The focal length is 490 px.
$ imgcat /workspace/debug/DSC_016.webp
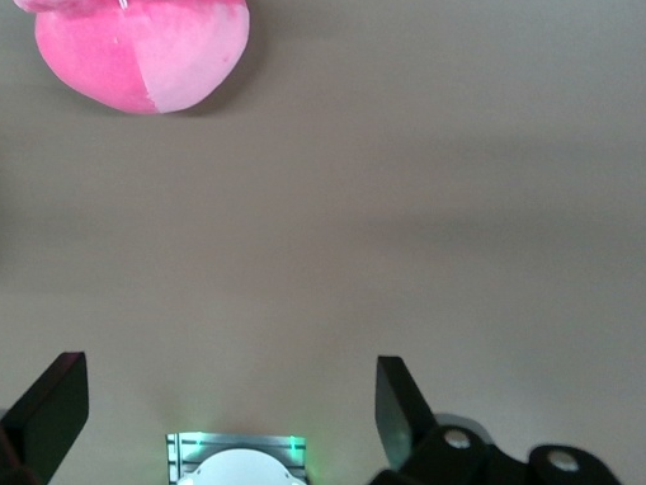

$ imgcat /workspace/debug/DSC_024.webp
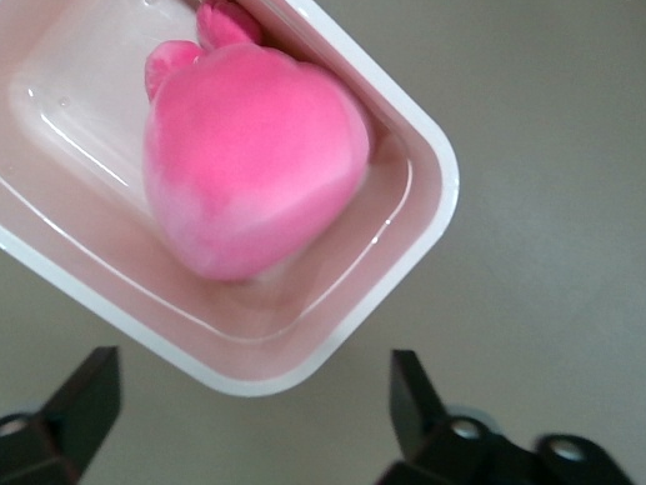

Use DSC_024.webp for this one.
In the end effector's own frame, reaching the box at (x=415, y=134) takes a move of nine centimetres to the right, eight centimetres up and seventeen centimetres forward.
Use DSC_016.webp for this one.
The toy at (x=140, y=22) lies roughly twenty-nine centimetres from the fingertips.
